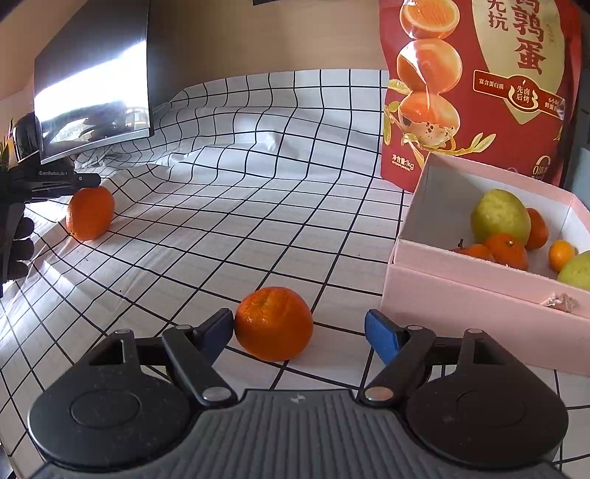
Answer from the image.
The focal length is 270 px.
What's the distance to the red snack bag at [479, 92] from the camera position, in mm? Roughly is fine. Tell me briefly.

Looks like 211 millimetres.

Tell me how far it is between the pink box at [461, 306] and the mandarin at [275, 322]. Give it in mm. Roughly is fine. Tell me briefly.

roughly 104 millimetres

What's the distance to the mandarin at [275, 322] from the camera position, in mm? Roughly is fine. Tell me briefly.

121 millimetres, roughly.

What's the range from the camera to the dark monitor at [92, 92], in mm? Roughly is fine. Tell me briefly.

I'd estimate 399 millimetres.

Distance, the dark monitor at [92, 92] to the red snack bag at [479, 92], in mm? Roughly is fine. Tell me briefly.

They're about 689 millimetres apart.

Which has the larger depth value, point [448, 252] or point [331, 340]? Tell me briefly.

Looks like point [331, 340].

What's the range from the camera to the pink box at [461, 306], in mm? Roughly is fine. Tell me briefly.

The depth is 133 millimetres.

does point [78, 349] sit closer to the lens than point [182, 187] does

Yep.

